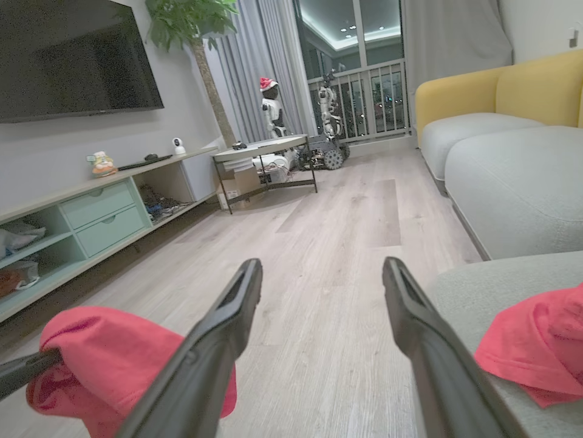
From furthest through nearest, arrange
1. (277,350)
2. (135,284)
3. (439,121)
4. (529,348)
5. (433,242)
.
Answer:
(439,121), (135,284), (433,242), (277,350), (529,348)

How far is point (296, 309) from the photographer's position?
107.3 centimetres

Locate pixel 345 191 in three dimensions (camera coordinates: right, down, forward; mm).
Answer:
(421, -211, 2337)

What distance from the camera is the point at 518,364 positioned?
0.26m

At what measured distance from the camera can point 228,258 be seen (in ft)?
5.46

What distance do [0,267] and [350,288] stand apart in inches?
54.95

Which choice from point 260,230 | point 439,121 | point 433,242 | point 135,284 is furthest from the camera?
point 439,121

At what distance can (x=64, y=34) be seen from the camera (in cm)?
184.1

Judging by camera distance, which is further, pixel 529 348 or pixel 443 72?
pixel 443 72

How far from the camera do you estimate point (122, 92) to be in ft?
7.17

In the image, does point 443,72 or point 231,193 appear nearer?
point 231,193

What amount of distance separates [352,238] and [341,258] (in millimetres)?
211

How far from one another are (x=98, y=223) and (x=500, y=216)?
5.846ft

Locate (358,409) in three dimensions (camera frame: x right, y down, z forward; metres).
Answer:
(0.150, 0.424, 0.664)

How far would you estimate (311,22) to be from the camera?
364.7cm

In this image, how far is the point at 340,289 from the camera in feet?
3.68

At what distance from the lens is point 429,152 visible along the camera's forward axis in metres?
1.98

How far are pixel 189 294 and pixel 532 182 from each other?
1318 mm

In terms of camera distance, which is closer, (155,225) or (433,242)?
(433,242)

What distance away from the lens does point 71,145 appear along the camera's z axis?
1913 mm

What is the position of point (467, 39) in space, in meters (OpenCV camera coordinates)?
(1.712, -1.754, 2.794)

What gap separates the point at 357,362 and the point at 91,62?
90.56 inches

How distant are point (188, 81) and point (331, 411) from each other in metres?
3.03
